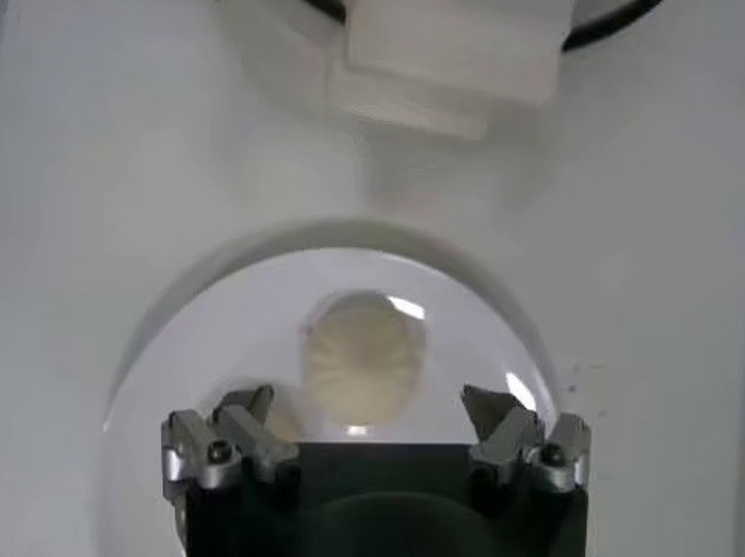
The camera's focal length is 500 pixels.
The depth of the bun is 0.335 meters.
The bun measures 0.082 meters across.
